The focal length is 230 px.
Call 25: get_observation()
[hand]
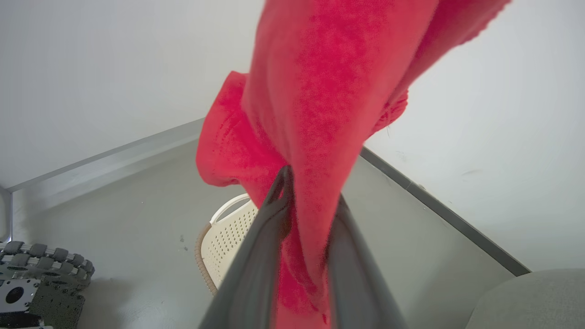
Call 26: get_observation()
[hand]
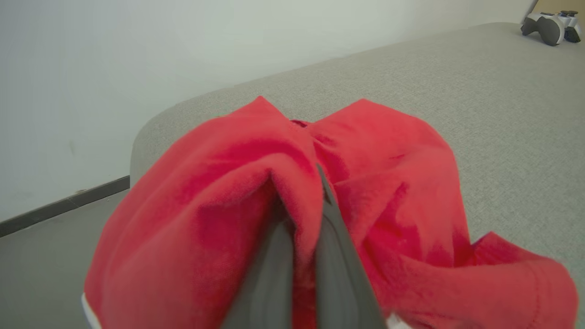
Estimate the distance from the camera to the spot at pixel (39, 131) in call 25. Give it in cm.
51.2 cm.

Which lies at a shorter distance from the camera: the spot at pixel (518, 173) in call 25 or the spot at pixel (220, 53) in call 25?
The spot at pixel (518, 173) in call 25.

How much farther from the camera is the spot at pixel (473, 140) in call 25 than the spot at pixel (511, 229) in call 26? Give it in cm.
31.1 cm.

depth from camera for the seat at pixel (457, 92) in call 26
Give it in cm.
33.8 cm.

